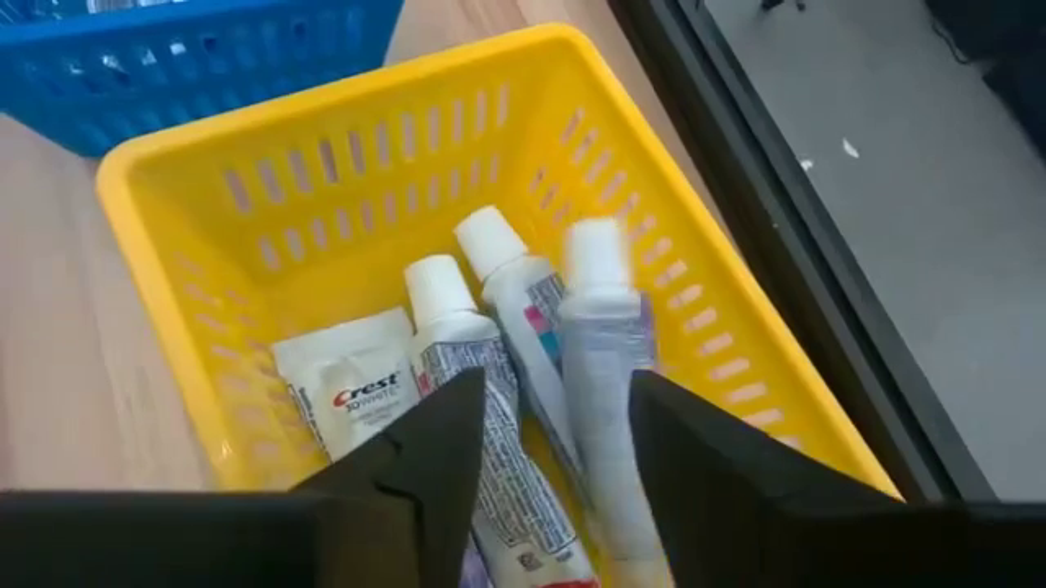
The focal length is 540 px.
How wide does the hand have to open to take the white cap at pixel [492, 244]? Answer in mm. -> ~15 mm
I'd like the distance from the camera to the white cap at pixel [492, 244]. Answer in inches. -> ~5.9 in
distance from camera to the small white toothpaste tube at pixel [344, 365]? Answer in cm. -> ~13.7 cm
